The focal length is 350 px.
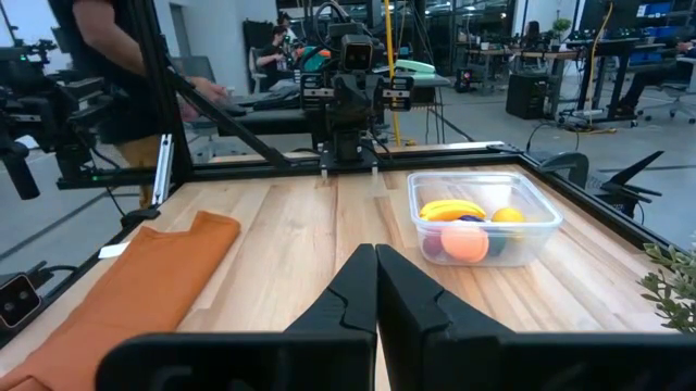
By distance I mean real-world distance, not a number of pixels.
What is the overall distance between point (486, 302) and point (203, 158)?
0.831 meters

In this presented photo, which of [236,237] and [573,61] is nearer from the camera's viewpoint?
[236,237]

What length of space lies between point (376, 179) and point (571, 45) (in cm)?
419.1

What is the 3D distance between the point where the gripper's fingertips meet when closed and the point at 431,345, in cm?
5.1

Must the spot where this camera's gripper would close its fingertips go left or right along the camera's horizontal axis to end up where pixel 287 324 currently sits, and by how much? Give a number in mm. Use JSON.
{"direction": "left", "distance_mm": 71}

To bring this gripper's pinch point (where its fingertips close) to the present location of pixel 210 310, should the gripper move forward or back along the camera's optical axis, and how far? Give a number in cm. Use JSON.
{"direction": "forward", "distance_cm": 27.8}

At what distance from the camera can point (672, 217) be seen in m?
2.080

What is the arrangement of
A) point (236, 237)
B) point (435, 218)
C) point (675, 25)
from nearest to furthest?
point (435, 218), point (236, 237), point (675, 25)

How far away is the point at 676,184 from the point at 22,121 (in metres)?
3.511

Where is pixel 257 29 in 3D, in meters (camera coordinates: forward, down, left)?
(4.074, -1.964, 1.037)

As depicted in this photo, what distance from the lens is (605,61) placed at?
3.698 metres

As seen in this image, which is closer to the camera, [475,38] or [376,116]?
[376,116]

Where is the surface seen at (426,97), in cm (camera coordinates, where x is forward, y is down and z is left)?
(106.0, -30.5, -24.4)

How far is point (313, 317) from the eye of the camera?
62mm

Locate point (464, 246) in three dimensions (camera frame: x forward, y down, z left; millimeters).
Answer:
(420, 58, -142)

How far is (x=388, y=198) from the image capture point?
0.636 metres

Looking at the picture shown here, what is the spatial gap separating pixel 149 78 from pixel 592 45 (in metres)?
4.332

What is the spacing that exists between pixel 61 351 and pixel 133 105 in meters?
0.747

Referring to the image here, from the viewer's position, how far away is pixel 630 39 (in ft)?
11.671

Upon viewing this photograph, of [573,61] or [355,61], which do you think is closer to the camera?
[355,61]

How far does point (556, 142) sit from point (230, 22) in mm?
3839

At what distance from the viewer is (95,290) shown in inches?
16.74

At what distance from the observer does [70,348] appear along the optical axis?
1.074 feet

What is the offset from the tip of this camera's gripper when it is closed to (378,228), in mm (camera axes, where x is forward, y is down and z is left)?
(427, 28, -40)

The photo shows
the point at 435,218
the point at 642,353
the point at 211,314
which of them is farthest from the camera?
the point at 435,218

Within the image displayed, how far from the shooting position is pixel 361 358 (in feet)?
0.116

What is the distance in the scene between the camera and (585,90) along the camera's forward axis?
3768 millimetres
